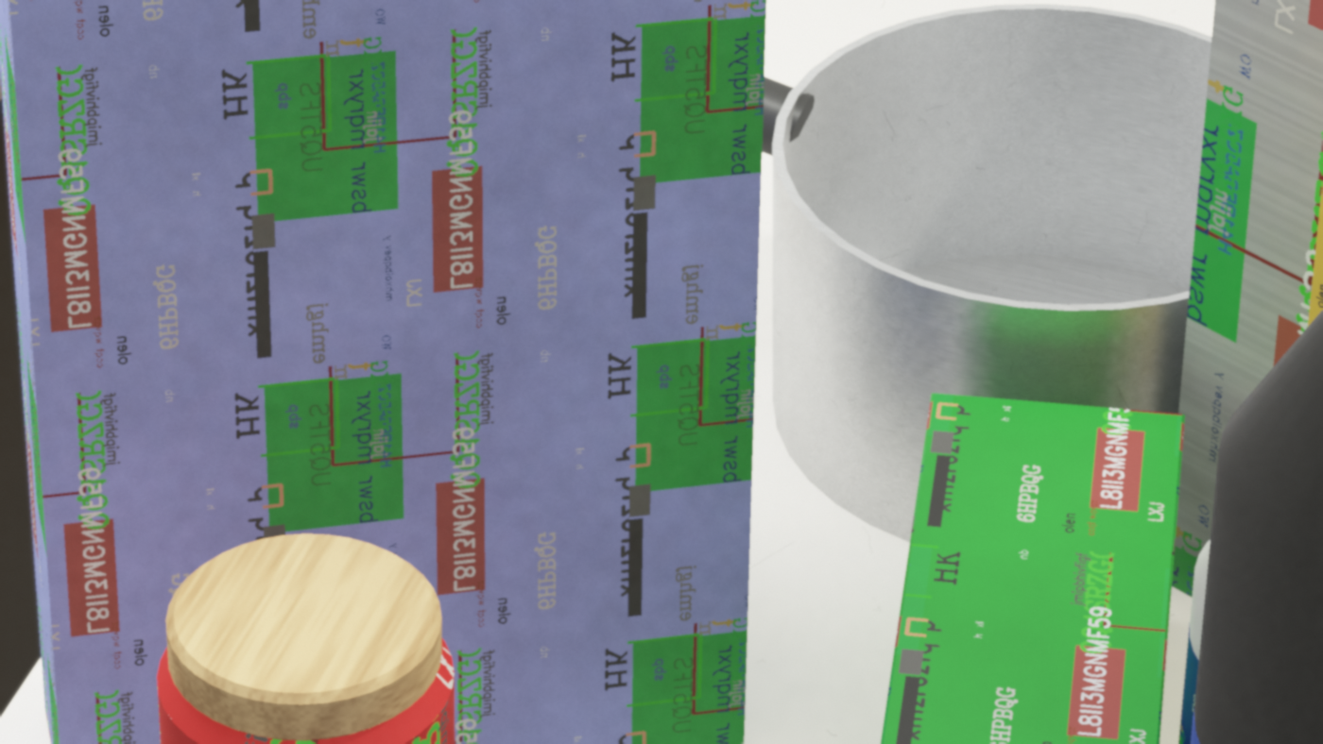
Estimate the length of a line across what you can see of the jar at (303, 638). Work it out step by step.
True span ≈ 6.8 cm
Edges: (167, 638), (441, 638)
Span in pixels = 441 − 167 = 274 px
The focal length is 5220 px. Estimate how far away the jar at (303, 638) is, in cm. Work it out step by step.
Depth = focal length × true span ÷ span in pixels = 5220 × 6.8 ÷ 274 = 129.5 cm
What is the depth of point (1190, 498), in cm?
152.6
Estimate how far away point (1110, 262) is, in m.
1.681
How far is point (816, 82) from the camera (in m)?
1.603
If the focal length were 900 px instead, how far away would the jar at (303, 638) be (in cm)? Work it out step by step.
Depth = focal length × true span ÷ span in pixels = 900 × 6.8 ÷ 274 = 22.3 cm
